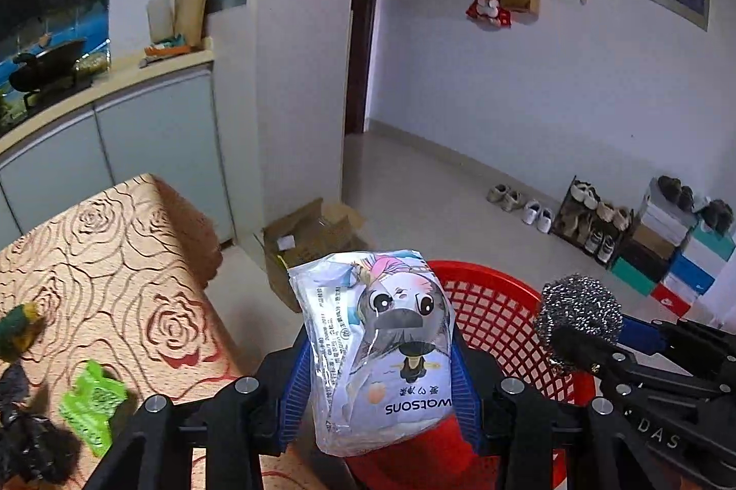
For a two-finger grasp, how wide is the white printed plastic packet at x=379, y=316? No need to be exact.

5 centimetres

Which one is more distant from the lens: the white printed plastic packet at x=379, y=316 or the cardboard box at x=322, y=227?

The cardboard box

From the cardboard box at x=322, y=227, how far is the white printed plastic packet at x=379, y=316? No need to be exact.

92 centimetres

